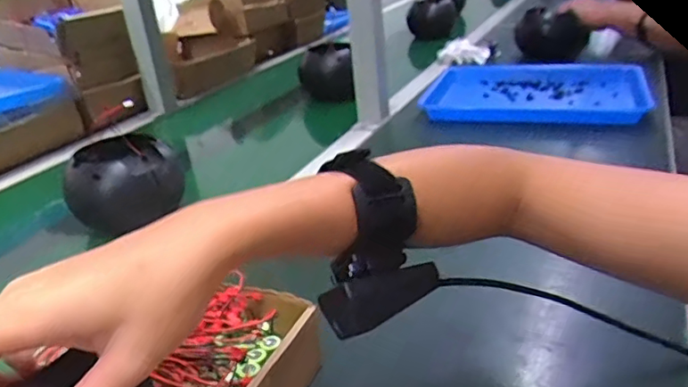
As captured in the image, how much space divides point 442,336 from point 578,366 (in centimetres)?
9.8

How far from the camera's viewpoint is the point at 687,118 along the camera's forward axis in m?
1.123

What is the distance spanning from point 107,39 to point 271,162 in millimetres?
531

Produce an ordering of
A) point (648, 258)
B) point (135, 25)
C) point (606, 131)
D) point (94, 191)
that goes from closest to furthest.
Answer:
1. point (648, 258)
2. point (94, 191)
3. point (606, 131)
4. point (135, 25)

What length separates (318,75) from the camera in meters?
1.079

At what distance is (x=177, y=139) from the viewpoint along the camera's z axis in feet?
3.942

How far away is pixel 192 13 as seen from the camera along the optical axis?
1290 mm

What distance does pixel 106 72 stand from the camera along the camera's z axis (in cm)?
115.5

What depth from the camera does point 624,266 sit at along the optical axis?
33.6 cm

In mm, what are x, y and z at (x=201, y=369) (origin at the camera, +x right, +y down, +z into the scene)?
(-87, 108, 349)

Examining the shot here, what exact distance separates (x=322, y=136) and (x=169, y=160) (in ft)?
1.767

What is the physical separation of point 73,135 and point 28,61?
0.154m

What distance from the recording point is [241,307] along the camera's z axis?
1.313 ft

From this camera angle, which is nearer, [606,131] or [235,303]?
[235,303]

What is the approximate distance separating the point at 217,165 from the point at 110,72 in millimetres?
420

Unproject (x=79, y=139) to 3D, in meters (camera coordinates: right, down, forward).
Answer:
(-0.457, -0.093, 0.984)

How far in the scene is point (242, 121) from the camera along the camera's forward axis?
1.340 m

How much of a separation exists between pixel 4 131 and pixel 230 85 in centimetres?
63.9

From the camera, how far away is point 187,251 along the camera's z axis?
0.796 ft

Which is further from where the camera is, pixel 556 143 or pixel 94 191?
pixel 556 143

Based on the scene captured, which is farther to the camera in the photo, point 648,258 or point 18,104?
point 18,104

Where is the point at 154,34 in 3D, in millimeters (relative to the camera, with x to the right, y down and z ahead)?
(-342, -287, 1026)

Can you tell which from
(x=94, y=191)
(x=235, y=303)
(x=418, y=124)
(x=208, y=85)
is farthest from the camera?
(x=208, y=85)
